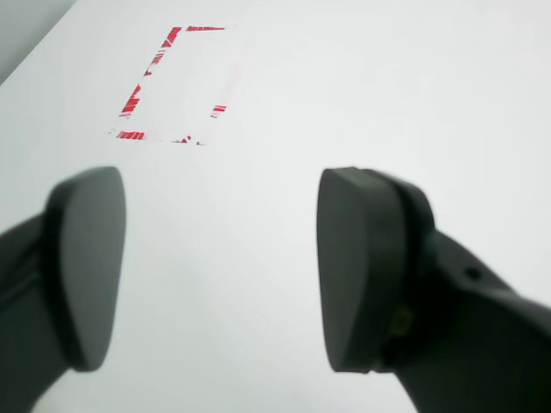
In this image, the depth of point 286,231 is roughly 27.0 centimetres.
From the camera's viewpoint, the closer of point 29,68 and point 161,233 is point 161,233.
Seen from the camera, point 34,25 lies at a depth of 68.3 centimetres.
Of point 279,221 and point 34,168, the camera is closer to point 279,221.
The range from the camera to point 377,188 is 9.1 centimetres.
